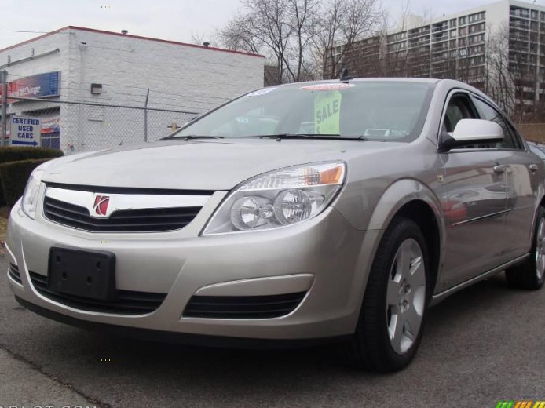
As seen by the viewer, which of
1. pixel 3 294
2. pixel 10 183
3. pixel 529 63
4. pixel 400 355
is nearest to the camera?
pixel 400 355

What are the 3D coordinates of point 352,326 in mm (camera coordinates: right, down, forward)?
(347, 530, 2684)

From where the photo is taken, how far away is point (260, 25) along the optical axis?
96.9 feet

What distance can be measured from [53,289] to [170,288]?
0.61 meters

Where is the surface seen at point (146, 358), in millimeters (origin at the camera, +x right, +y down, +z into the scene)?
(-632, 778, 3096)

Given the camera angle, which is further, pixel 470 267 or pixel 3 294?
pixel 3 294

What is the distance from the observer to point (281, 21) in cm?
2867

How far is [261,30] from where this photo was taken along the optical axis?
29631mm

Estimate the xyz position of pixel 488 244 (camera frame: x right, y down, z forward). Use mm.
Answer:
(1383, 259, 3996)

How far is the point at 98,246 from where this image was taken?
2565 mm

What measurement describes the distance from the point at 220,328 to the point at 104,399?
597 millimetres

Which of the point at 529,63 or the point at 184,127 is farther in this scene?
the point at 529,63

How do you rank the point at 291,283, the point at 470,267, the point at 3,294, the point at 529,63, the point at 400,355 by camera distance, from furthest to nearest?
the point at 529,63, the point at 3,294, the point at 470,267, the point at 400,355, the point at 291,283

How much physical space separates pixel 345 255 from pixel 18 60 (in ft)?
79.5

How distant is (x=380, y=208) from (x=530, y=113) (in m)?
43.3

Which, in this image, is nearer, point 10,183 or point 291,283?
point 291,283

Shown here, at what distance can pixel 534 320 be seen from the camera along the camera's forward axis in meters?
4.14

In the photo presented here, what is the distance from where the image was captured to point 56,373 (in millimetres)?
2874

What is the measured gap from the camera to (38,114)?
73.7 ft

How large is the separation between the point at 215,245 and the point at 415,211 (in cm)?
122

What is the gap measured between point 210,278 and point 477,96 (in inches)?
116

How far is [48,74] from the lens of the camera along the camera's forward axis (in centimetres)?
2160

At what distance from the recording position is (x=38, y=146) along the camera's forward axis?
1146cm
